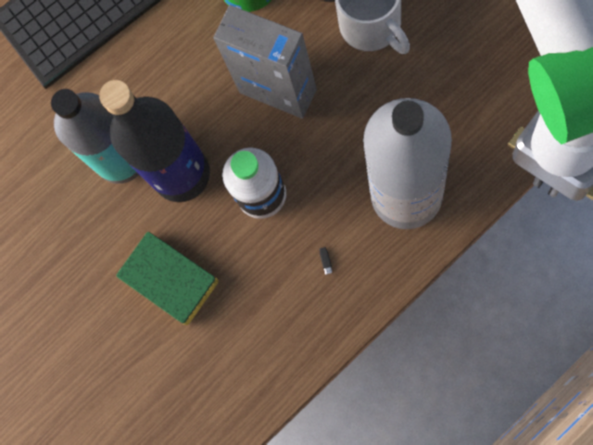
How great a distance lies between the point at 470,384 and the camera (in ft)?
6.411

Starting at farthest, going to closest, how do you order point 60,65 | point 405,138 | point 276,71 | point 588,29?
point 60,65, point 276,71, point 405,138, point 588,29

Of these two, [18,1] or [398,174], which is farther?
[18,1]

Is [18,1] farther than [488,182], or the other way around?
[18,1]

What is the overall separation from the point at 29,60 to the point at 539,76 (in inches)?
29.43

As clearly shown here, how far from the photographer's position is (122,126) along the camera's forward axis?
1040mm

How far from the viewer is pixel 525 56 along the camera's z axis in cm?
126.3

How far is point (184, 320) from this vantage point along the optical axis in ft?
3.974

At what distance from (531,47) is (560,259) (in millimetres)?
810

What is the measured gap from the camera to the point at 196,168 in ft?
3.945

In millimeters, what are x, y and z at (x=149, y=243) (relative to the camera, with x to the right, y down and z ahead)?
(-180, 26, 1236)

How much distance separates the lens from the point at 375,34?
1236mm

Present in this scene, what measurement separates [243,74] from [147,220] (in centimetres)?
22.4

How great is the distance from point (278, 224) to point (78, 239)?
255mm

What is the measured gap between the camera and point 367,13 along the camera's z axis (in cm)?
129.3

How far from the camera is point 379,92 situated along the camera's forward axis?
1.273 m

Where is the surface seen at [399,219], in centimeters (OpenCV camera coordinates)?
(12.1, -0.4, 118.1)

